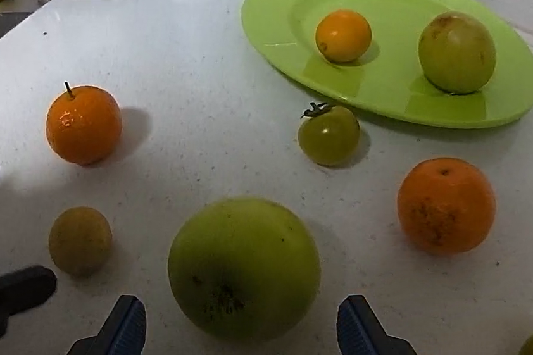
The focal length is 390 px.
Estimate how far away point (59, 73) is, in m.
0.253
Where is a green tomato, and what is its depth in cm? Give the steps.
Position in the image: (328, 135)
Edge pixels: (316, 163), (340, 106)
Size in the image = √((340 - 316)² + (163 - 106)²) = 62 px
True size ≈ 2.9 cm
Depth = focal length × true size / size in the image = 390 × 2.9 / 62 = 18.2 cm
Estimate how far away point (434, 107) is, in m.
0.189
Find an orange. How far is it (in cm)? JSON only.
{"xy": [446, 205], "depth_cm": 13.2}
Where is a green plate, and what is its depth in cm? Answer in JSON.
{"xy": [274, 28], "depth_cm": 24.1}
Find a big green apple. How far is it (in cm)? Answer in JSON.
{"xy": [245, 268], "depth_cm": 11.0}
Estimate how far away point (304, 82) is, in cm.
19.9
